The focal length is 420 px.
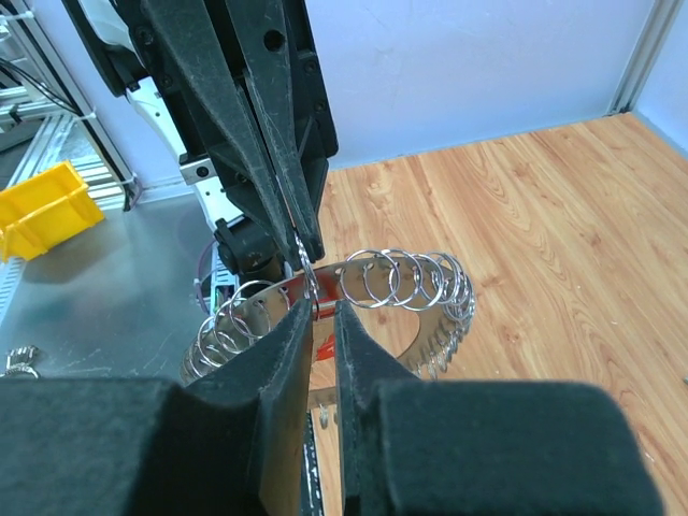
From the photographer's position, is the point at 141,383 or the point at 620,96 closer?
the point at 141,383

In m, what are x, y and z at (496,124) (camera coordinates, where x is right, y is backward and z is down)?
(0.324, -0.869, -0.274)

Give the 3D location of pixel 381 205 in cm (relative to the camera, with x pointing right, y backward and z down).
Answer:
(7.1, -73.5, -8.7)

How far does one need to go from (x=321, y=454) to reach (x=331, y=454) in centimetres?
1.1

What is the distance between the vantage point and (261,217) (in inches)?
7.07

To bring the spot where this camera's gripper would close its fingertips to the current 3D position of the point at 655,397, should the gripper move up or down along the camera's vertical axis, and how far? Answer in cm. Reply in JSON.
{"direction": "down", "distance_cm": 14.5}

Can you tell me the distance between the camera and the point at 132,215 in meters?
0.791

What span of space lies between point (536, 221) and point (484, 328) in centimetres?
22.5

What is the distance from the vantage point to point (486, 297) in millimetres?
592

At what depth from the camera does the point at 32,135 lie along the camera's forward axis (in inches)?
41.17

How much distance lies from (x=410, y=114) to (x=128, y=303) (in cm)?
61.2

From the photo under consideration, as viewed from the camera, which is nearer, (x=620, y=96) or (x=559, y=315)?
(x=559, y=315)

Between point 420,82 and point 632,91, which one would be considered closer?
point 420,82

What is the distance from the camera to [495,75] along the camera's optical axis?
79.0 centimetres

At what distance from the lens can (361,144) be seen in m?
0.857

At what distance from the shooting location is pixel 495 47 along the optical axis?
2.456ft

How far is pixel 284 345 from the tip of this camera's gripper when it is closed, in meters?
0.050

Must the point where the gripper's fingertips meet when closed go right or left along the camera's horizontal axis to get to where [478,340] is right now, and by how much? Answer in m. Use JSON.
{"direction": "right", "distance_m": 0.189}

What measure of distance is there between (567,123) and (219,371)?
3.316 feet

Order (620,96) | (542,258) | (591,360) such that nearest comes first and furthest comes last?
(591,360) < (542,258) < (620,96)

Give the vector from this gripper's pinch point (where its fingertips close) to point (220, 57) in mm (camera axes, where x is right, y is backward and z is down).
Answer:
(-37, -2, -91)

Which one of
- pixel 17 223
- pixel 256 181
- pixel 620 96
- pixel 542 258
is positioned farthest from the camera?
pixel 620 96

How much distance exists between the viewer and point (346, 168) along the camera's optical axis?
2.668 feet

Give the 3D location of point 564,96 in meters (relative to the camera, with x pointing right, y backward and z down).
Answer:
(0.458, -0.846, -0.325)

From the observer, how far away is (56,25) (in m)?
0.604

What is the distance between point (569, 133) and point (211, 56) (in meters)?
0.837

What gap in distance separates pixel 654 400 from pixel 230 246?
20.91 inches
